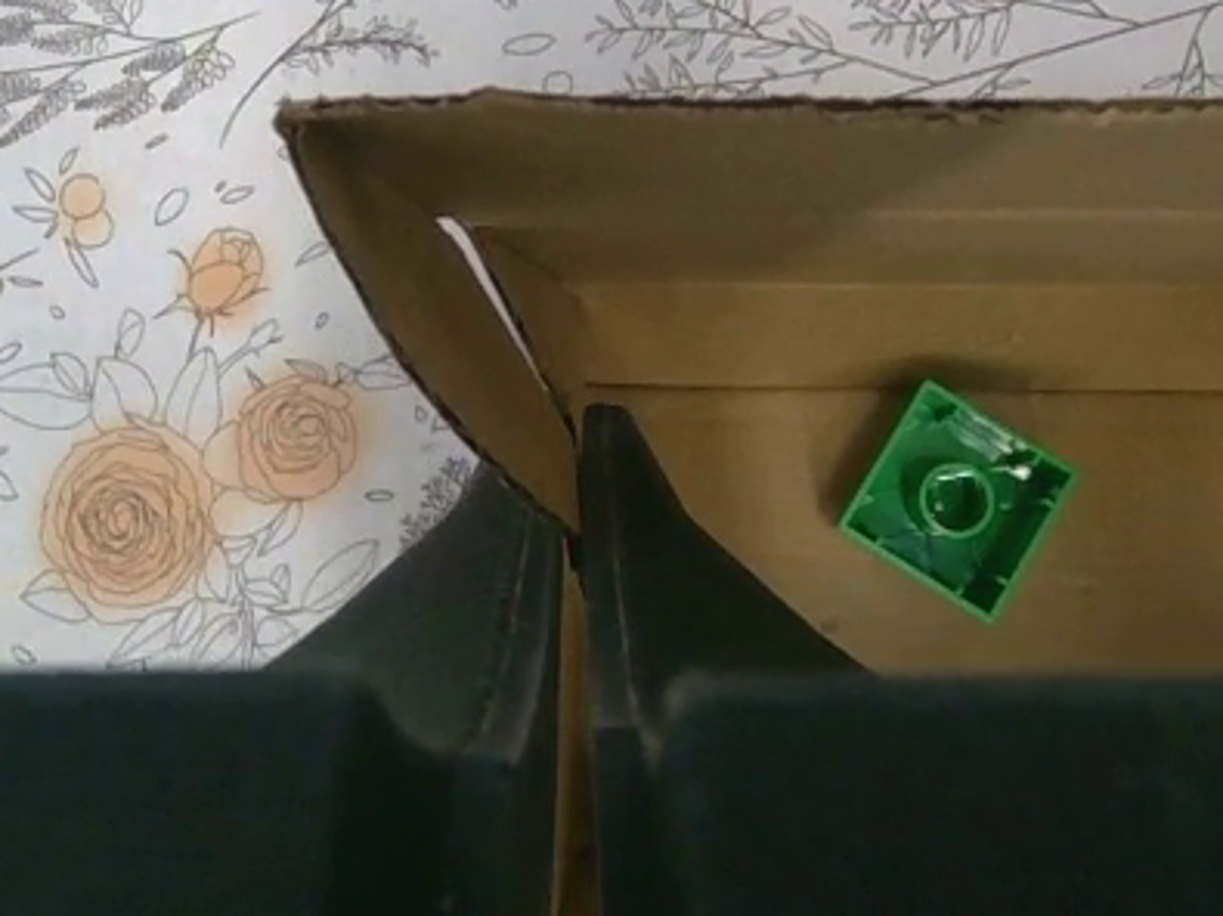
Query: Work out how far the green cube is from the camera's viewpoint.
1: 42.8 centimeters
2: 25.1 centimeters
Result: 2
Query: For my lab report, what is the width of the green cube?
1: 1.5 centimeters
2: 3.2 centimeters
Result: 2
